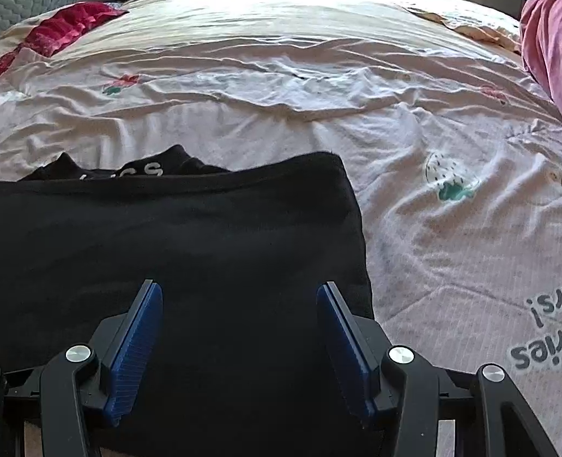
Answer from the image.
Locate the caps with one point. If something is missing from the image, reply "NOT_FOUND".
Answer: NOT_FOUND
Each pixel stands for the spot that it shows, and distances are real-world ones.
If I drew a straight line from point (78,130) to point (112,245), how long would it be?
Answer: about 24.3 cm
Give the pixel coordinates of the garment. If something is missing from the image, reply "NOT_FOUND".
Answer: (133,240)
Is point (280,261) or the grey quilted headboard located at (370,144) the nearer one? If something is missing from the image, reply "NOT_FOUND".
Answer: NOT_FOUND
i need the depth for point (344,205)
Answer: about 22.8 cm
